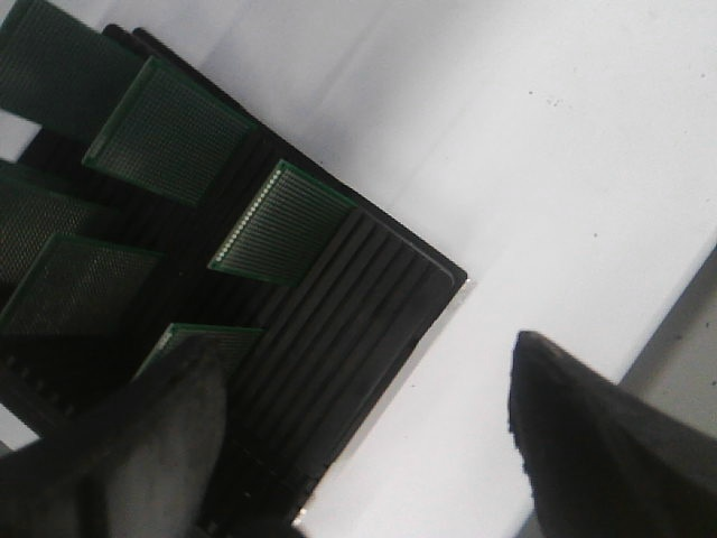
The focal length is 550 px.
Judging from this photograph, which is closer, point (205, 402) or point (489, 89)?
point (205, 402)

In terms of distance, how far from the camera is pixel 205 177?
0.318m

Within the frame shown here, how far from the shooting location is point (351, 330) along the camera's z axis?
312 millimetres

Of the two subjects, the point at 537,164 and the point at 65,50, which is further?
the point at 537,164

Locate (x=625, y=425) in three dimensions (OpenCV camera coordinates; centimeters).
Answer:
(3.7, 2.5, 7.7)

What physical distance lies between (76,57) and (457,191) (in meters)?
0.227

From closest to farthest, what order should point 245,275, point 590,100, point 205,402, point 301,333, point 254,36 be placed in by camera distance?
point 205,402 < point 245,275 < point 301,333 < point 590,100 < point 254,36

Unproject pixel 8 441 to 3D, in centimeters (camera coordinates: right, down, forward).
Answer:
(-22.4, 12.5, 35.2)

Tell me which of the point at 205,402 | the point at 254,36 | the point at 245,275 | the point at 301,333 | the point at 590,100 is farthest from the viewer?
the point at 254,36

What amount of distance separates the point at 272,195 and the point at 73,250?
107 millimetres

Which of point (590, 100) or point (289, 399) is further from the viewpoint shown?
point (590, 100)

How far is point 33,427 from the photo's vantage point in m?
0.257

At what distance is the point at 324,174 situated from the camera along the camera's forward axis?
1.100 feet

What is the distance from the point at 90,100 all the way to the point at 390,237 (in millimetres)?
188

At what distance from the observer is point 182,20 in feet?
1.206

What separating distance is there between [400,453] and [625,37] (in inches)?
11.35

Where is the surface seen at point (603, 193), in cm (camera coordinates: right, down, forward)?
(14.7, -3.1, 33.3)

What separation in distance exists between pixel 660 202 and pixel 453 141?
0.127 meters

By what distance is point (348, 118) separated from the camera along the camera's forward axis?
0.352m

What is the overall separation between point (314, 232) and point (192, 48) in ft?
0.538

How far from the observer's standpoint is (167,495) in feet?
0.288

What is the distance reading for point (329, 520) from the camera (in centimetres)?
33.6

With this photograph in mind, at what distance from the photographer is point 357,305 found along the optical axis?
0.311 meters
